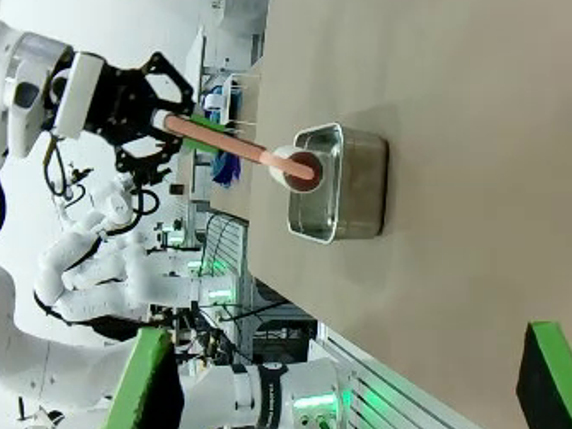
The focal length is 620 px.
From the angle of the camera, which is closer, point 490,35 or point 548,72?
point 548,72

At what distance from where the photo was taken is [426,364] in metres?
0.53

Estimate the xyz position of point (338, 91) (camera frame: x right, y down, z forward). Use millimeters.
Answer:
(68, -161, 801)

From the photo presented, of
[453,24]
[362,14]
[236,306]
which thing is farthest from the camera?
[236,306]

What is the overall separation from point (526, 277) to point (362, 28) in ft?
1.40

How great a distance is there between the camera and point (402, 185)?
60.4 centimetres

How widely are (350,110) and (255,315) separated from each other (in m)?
1.54

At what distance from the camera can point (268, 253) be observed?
1.08 meters

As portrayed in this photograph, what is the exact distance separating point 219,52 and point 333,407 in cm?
462.0

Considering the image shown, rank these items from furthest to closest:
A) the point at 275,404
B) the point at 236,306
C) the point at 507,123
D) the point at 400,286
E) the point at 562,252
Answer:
the point at 236,306 → the point at 275,404 → the point at 400,286 → the point at 507,123 → the point at 562,252

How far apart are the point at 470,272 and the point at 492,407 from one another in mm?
109

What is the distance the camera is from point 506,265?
0.43m

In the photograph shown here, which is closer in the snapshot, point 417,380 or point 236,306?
point 417,380

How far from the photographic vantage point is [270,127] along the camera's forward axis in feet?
3.78

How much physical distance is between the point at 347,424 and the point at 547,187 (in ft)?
2.53

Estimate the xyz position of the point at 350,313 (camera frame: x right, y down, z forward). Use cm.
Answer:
(7.3, 11.4, 70.7)

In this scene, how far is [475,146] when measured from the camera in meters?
0.48

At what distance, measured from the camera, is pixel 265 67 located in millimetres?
1231

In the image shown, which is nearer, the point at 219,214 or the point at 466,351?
the point at 466,351

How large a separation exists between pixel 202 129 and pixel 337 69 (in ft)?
0.82

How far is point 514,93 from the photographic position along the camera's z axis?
430 millimetres

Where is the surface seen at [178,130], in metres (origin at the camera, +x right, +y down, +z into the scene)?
(-0.112, -0.085, 0.632)

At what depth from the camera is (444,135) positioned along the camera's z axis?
1.723 ft
